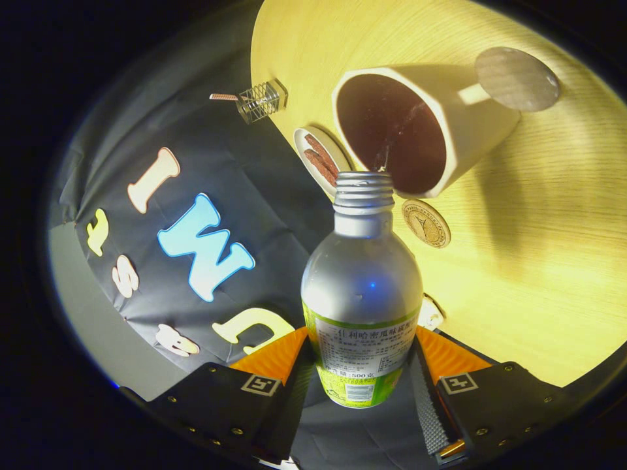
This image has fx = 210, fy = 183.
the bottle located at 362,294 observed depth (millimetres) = 82
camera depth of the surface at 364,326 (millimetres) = 83
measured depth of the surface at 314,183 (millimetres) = 708
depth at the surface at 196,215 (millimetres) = 694
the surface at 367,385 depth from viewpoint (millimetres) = 97
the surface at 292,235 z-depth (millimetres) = 717
